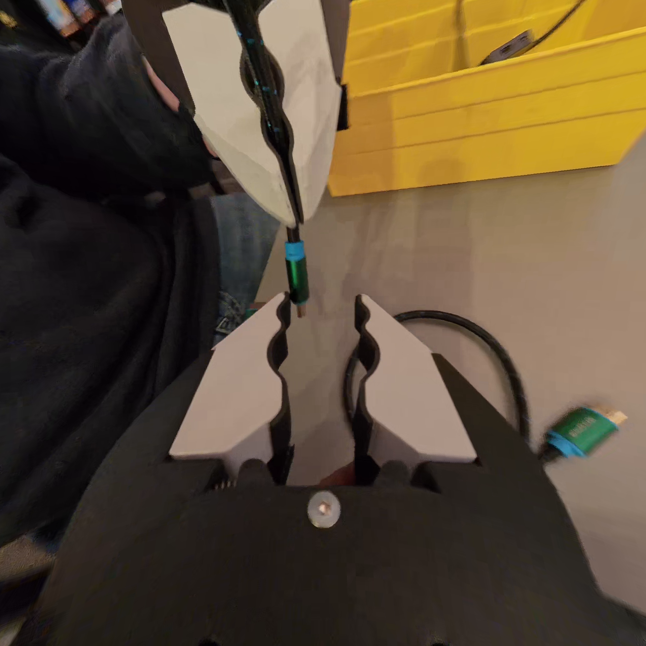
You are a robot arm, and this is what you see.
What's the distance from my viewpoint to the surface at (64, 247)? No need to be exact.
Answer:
22 cm.
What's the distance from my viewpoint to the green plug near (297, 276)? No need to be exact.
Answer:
14 cm.
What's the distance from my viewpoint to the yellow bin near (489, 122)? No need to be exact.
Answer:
22 cm.
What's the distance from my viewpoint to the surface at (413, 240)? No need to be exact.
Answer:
27 cm.
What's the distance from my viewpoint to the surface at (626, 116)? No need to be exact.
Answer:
21 cm.
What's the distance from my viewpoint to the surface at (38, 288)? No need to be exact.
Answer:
20 cm.
